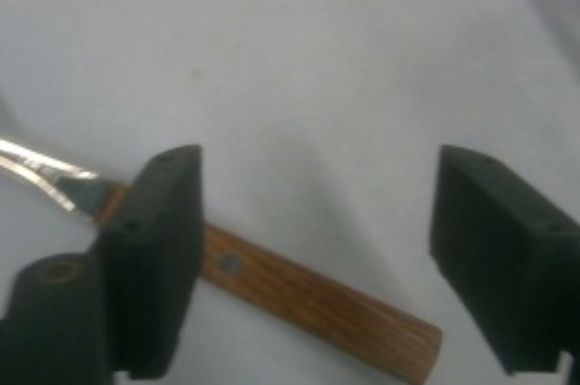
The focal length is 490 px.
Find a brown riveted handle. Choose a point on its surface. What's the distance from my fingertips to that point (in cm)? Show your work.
Where the fingertips would meet: pixel (312, 176), depth ≈ 11.2 cm
Brown riveted handle: pixel (381, 334), depth ≈ 13.3 cm
Ahead = object depth - fingertip depth = 13.3 - 11.2 = 2.1 cm
Right of the fingertips ≈ 2.0 cm
Down from the fingertips ≈ 4.4 cm
Total distance = √(ahead² + right² + down²) = √(2.1² + 2.0² + 4.4²) = 5.3 cm
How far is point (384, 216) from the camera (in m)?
0.147
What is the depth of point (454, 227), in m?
0.091
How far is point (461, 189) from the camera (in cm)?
8.8
